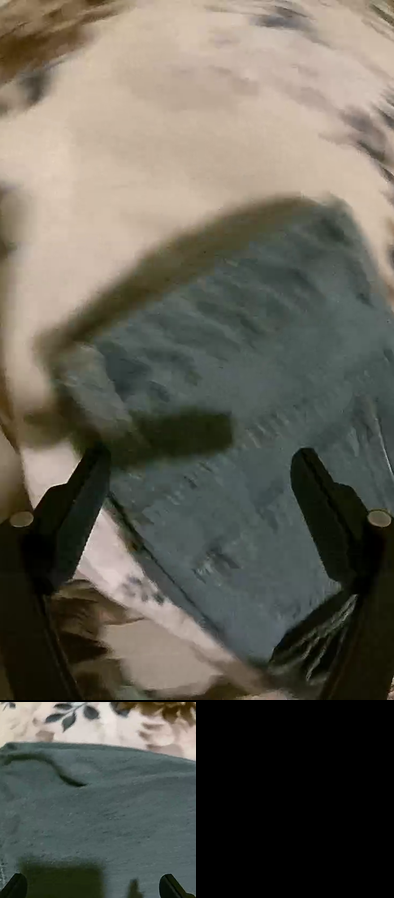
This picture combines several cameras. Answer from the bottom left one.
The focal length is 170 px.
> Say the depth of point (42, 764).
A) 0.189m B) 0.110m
A) 0.189m
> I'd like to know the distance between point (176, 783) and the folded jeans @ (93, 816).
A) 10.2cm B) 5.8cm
A) 10.2cm
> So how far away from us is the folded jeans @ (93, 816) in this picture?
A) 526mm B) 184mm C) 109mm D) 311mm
B) 184mm
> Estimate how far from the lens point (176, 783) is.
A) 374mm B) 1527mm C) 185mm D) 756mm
C) 185mm
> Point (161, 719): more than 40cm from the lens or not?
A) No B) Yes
A) No
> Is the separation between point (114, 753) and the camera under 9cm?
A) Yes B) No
B) No
